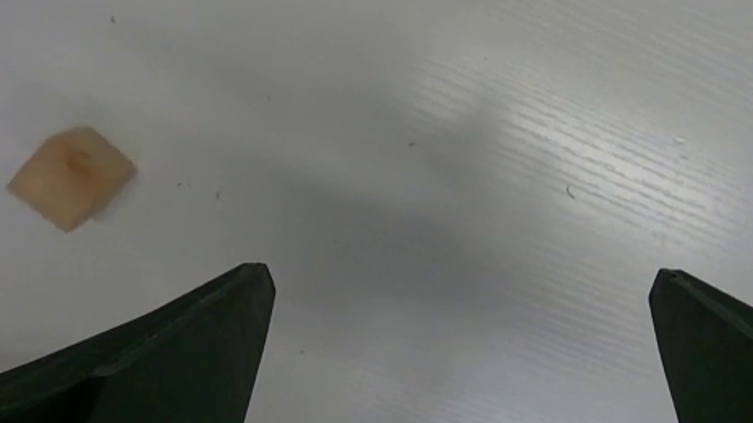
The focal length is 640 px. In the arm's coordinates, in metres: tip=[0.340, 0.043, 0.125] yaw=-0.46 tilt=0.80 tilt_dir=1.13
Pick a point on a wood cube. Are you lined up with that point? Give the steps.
Wood cube: at (76, 170)
Spot straight below the gripper: (465, 221)
Offset right in the image: about -0.161 m
Offset up in the image: about 0.023 m
Image right, in the arm's axes = (cos(yaw), sin(yaw)) = (cos(-0.46), sin(-0.46)) = (0.896, -0.444)
Image up, in the arm's axes = (-sin(yaw), cos(yaw)) = (0.444, 0.896)
Move = offset right * image right + offset up * image up = -0.161 * (0.896, -0.444) + 0.023 * (0.444, 0.896) = (-0.134, 0.092) m
Goal = tip + move = (0.340, 0.043) + (-0.134, 0.092) = (0.206, 0.135) m
Distance to move = sqrt((-0.134)^2 + 0.092^2) = 0.163 m
Lined up (within 0.02 m)? 0.163 >= 0.02, so no
